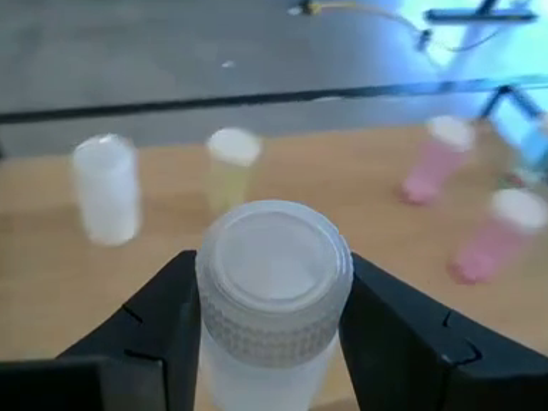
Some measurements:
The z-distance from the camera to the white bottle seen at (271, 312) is 0.1 m.
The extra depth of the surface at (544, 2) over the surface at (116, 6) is 0.9 m.
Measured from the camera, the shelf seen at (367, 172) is 0.4 m away.
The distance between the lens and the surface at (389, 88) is 2.3 m.
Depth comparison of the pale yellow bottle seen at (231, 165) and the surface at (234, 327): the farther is the pale yellow bottle seen at (231, 165).
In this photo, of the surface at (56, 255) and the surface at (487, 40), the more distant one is the surface at (487, 40).
